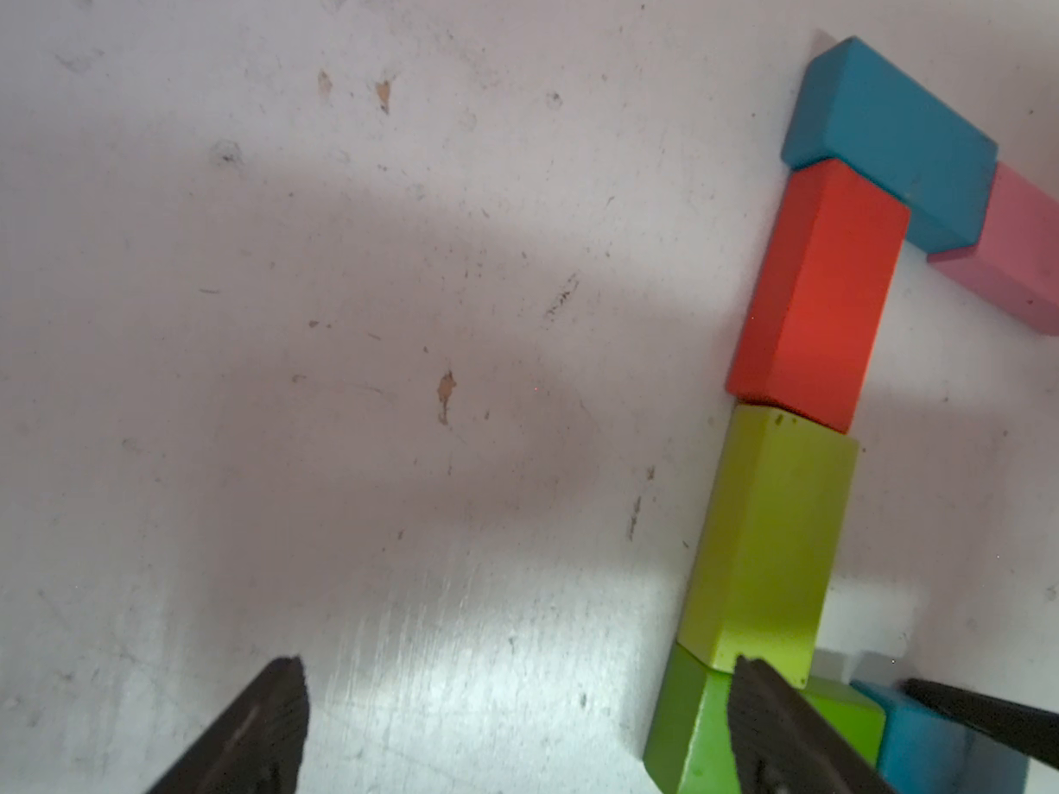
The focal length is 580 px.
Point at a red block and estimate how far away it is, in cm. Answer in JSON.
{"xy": [840, 225], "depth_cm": 14.5}
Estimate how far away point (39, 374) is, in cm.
10.5
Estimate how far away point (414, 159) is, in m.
0.125
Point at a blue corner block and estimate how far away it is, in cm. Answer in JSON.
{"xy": [869, 121], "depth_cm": 14.9}
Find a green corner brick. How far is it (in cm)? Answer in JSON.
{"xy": [760, 581], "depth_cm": 13.8}
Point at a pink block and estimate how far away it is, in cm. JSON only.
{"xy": [1042, 261], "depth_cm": 16.9}
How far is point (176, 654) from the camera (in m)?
0.112
